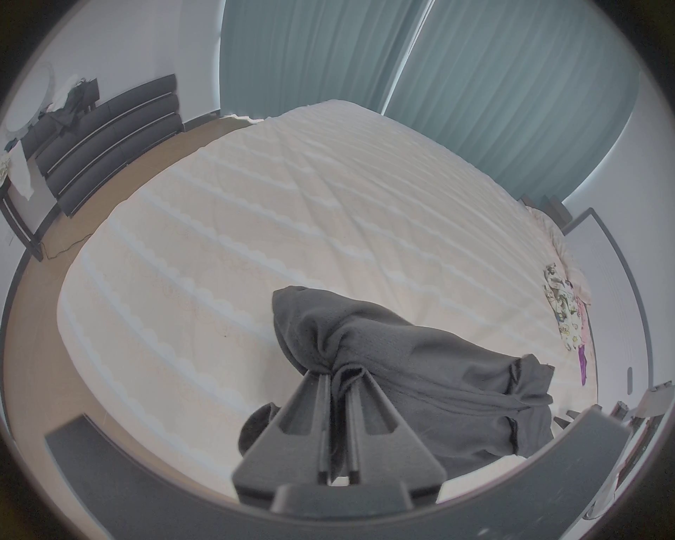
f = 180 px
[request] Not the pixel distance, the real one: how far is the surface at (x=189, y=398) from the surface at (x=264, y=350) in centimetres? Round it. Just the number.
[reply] 10
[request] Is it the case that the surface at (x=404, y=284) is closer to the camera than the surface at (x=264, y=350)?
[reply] No
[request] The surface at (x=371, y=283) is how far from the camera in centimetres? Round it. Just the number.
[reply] 25
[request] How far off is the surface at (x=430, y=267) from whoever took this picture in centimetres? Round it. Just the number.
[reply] 30
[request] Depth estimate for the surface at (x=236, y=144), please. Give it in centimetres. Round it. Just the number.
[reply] 35
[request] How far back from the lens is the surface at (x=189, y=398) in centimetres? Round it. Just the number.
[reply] 13
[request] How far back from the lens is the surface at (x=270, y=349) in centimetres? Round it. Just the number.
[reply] 18
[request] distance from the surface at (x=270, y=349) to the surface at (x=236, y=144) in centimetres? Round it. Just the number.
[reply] 45
